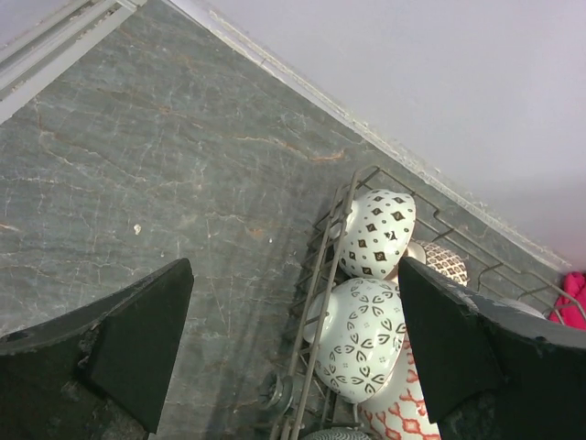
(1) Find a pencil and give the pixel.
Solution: not in the image
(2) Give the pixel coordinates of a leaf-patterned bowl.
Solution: (361, 339)
